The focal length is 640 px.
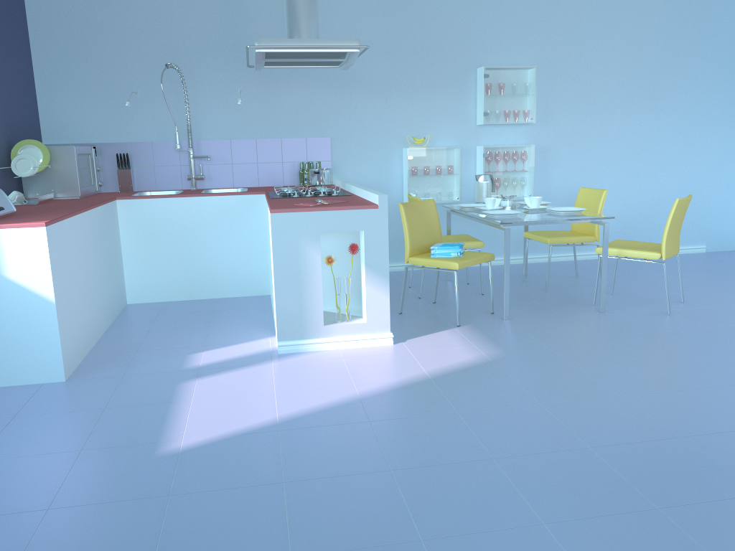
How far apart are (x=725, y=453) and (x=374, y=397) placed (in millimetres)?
1306

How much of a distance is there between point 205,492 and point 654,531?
4.31 ft

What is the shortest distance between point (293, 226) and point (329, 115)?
2.12 meters

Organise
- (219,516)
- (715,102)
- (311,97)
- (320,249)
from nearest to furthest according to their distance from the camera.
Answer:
(219,516) < (320,249) < (311,97) < (715,102)

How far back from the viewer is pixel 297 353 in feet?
10.9

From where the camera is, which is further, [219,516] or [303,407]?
[303,407]

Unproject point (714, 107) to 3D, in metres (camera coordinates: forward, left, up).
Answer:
(5.63, -3.07, 1.49)

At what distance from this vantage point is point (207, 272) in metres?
4.54

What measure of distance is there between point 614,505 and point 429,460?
0.59 metres

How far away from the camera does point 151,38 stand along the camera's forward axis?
4724mm

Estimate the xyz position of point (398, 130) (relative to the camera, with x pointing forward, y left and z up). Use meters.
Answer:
(5.18, -0.25, 1.18)

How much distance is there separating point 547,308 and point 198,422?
243 cm

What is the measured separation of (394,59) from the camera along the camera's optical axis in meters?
5.06

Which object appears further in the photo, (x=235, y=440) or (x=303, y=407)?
(x=303, y=407)

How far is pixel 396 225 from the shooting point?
533 cm

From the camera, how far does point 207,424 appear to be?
2.49m

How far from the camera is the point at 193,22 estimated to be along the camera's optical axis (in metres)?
4.75

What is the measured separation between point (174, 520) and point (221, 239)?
2872 mm

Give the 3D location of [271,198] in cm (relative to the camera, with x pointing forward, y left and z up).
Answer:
(382, 58, 46)

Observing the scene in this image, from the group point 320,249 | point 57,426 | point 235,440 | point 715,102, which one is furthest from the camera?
point 715,102

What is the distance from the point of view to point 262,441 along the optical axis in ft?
7.64

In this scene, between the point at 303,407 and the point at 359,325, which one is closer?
the point at 303,407

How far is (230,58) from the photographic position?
15.9 ft
